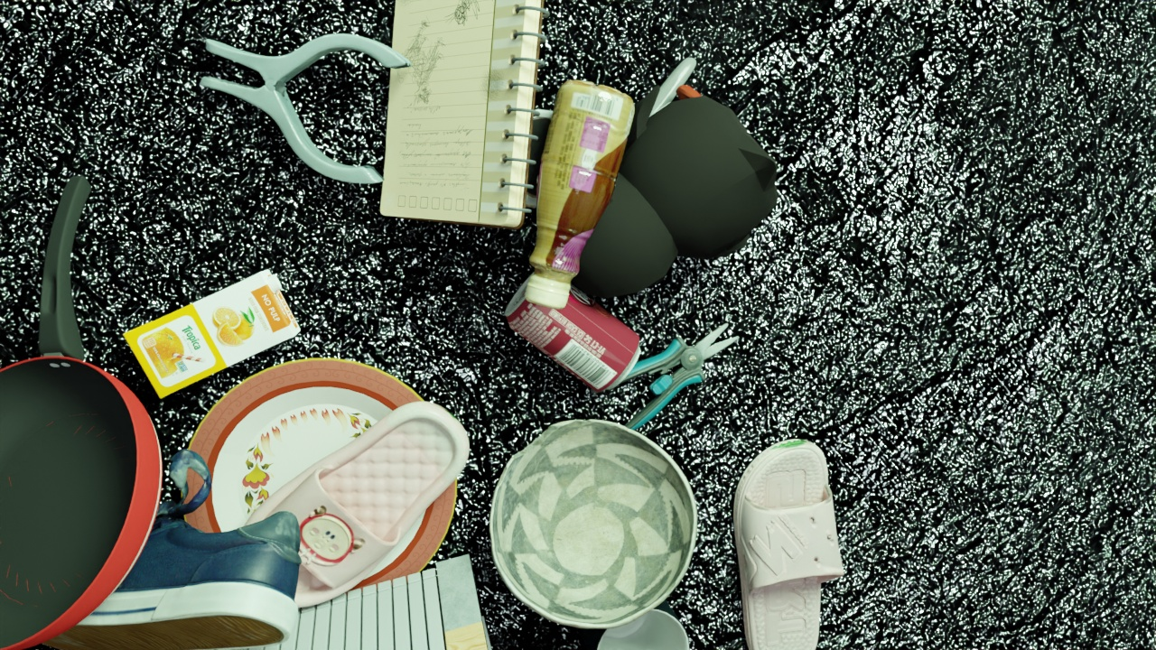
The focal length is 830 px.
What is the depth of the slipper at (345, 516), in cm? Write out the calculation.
Edge pixels: (299, 550), (468, 437)
True span across the view ~ 17.0 cm
Apparent span = sqrt((468 - 299)**2 + (550 - 437)**2) = 203 px
Depth = focal length * true span / apparent span = 830 * 17.0 / 203 = 69.5 cm
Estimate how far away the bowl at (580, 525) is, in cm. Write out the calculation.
Edge pixels: (593, 419), (593, 629)
True span across the view ~ 18.6 cm
Apparent span = 629 - 419 = 210 px
Depth = focal length * true span / apparent span = 830 * 18.6 / 210 = 73.5 cm
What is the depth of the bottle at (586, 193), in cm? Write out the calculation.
Edge pixels: (602, 85), (544, 307)
True span across the view ~ 17.2 cm
Apparent span = sqrt((602 - 544)**2 + (307 - 85)**2) = 229 px
Depth = focal length * true span / apparent span = 830 * 17.2 / 229 = 62.3 cm
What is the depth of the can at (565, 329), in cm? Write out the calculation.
Edge pixels: (517, 290), (629, 372)
True span across the view ~ 12.2 cm
Apparent span = sqrt((629 - 517)**2 + (372 - 290)**2) = 139 px
Depth = focal length * true span / apparent span = 830 * 12.2 / 139 = 72.8 cm
